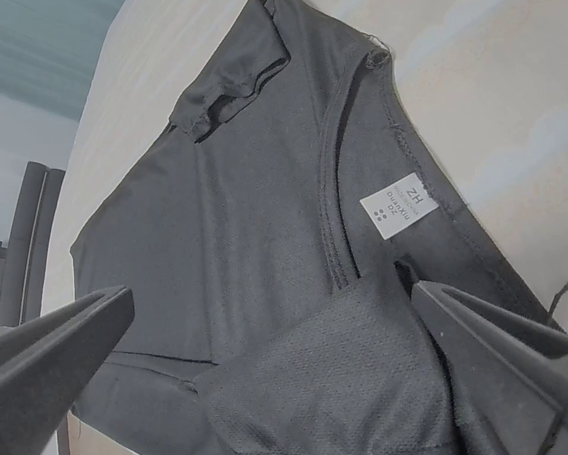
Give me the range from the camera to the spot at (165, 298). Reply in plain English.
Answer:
That's 0.277 meters.
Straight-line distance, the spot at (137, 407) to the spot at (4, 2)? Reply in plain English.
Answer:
Somewhere around 2.105 meters.
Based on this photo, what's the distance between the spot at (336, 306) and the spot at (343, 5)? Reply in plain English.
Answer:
0.196 meters or so.
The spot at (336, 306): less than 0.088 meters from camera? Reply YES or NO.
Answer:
NO
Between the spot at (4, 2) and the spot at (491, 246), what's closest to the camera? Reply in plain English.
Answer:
The spot at (491, 246) is closer to the camera.
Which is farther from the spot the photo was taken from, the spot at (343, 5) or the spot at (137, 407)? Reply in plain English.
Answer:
The spot at (137, 407) sits farther back.
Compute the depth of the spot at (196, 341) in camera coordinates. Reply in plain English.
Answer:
Maybe 0.237 meters.
